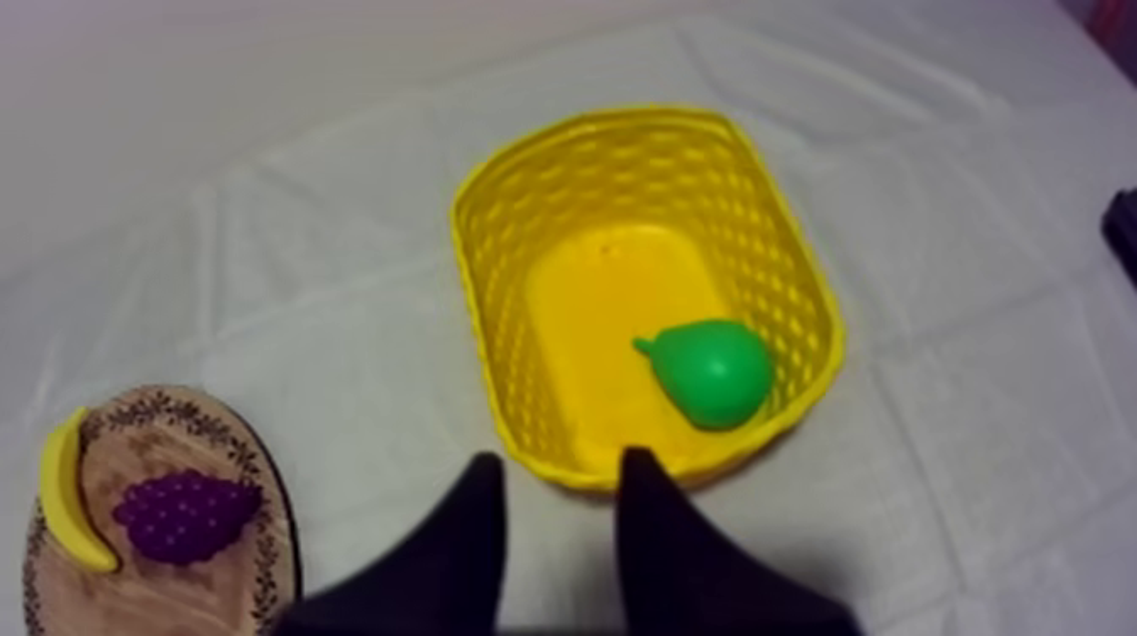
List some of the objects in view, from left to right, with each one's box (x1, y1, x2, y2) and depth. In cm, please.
1. brown oval plate: [24, 386, 299, 636]; 43.5 cm
2. yellow toy banana: [39, 408, 118, 573]; 38.7 cm
3. purple toy grapes: [112, 470, 262, 565]; 36.4 cm
4. yellow plastic basket: [452, 107, 843, 491]; 46.3 cm
5. green toy pear: [634, 320, 775, 431]; 36.6 cm

